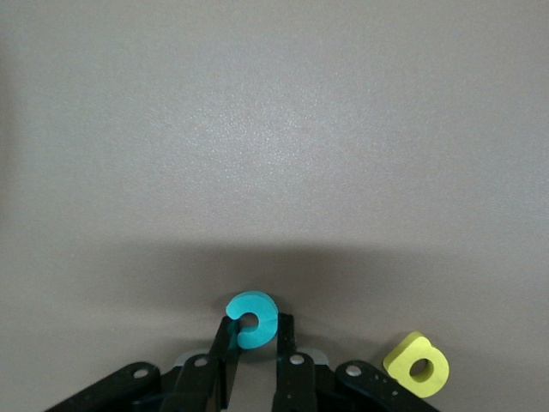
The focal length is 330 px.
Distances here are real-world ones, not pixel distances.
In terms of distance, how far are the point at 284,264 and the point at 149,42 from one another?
12.2 cm

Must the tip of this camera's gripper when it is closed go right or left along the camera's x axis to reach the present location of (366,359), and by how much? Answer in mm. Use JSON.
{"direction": "right", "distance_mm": 53}

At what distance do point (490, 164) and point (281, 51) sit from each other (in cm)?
11.2

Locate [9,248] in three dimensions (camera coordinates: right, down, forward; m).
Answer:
(-0.127, 0.018, 0.156)

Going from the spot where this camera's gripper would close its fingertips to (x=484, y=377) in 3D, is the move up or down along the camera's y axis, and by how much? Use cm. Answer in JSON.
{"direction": "down", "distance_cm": 1.8}

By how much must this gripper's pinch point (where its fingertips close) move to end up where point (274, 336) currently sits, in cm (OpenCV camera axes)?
(0.9, -0.5, -1.3)

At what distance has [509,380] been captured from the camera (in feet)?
0.520

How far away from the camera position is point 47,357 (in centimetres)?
15.7

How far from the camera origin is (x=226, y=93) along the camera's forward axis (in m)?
0.156

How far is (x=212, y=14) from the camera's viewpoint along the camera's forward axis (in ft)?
0.509

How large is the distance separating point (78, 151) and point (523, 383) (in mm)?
240

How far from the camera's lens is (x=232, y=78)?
0.156 meters

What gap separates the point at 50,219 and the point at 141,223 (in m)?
0.044

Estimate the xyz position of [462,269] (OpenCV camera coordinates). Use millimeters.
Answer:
(88, 28, 157)

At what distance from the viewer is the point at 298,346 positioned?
15.7 cm

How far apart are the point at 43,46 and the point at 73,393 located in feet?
0.541

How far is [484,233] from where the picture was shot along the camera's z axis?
0.157m

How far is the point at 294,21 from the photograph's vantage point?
0.510ft

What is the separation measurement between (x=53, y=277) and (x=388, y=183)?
6.48 inches

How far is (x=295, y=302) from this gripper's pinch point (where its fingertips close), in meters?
0.027

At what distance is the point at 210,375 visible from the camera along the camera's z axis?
0.109m

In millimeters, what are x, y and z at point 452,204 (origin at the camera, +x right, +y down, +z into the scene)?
(83, -2, 157)
